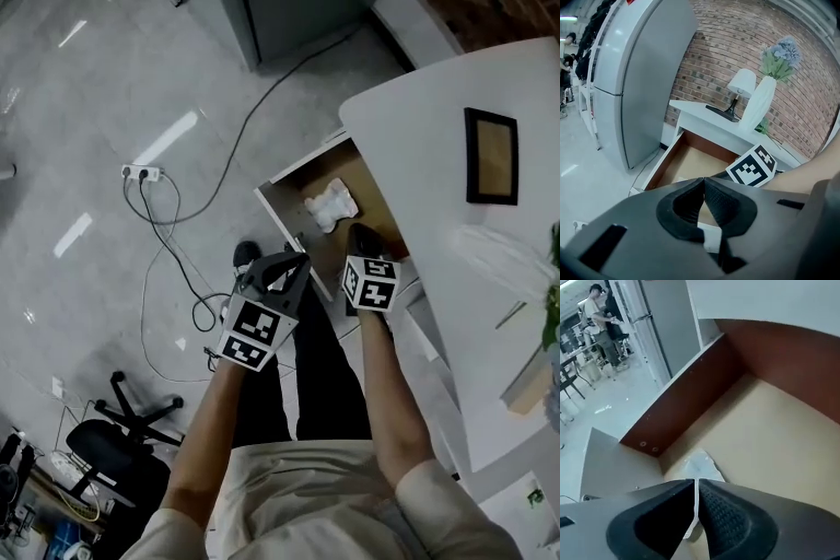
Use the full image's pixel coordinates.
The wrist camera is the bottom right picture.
**Question:** How far apart, point to point, are the drawer at 798,441 and the spot at 731,309?
Options: 9.5 cm | 18.2 cm | 4.9 cm
**Answer:** 18.2 cm

**Question:** How far away from the viewer does the drawer at 798,441 sit?
Options: 16.2 cm | 26.9 cm | 73.8 cm | 44.5 cm
**Answer:** 16.2 cm

**Question:** Quick one: depth of the spot at 821,388?
Options: 7.5 cm | 13.3 cm | 2.3 cm | 4.2 cm
**Answer:** 13.3 cm

**Question:** Compute the depth of the spot at 767,324 in camera coordinates.
Options: 56.8 cm | 26.8 cm | 6.0 cm | 12.6 cm
**Answer:** 12.6 cm

**Question:** Could you estimate how far the spot at 679,417 is from the camera?
Options: 26.0 cm | 13.1 cm | 6.6 cm | 3.3 cm
**Answer:** 26.0 cm

